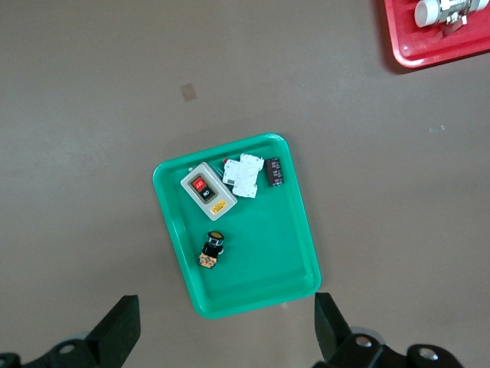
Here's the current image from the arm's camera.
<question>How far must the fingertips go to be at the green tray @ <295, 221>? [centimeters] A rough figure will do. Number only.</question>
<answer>44</answer>
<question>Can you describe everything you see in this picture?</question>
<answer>A green tray holding a few small items sits on a plain grayish-brown surface: a gray box with a red and black switch, a white plastic-looking piece, a small dark block and a little figure in dark clothing. Part of a red tray with a metal and white fitting shows in the top right corner. Two black gripper fingers reach in from the bottom edge.</answer>
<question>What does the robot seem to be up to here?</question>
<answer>It seems to be positioned above some small objects in a tray, perhaps getting ready to pick one up.</answer>
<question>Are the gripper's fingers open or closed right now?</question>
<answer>The gripper is open, with its two black fingers spread wide apart.</answer>
